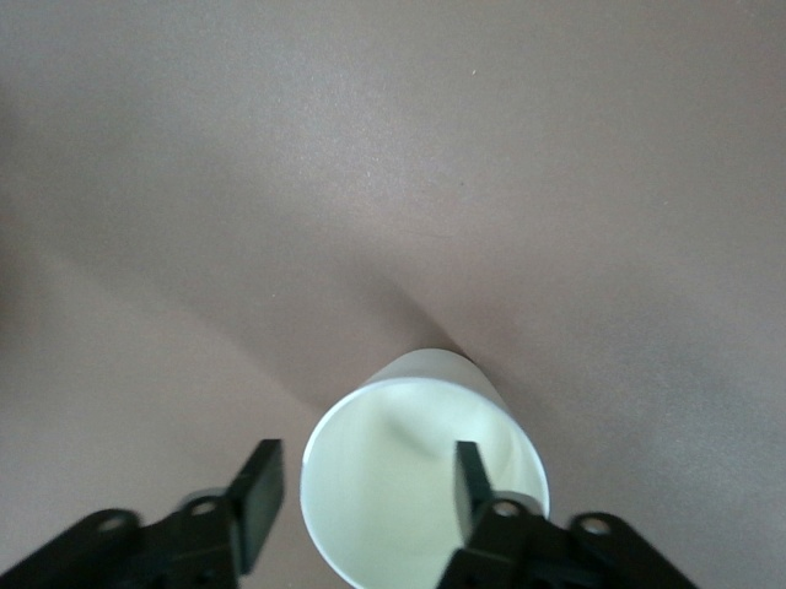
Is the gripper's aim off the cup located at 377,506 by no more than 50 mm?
Yep.
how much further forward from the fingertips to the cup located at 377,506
2.1 cm.
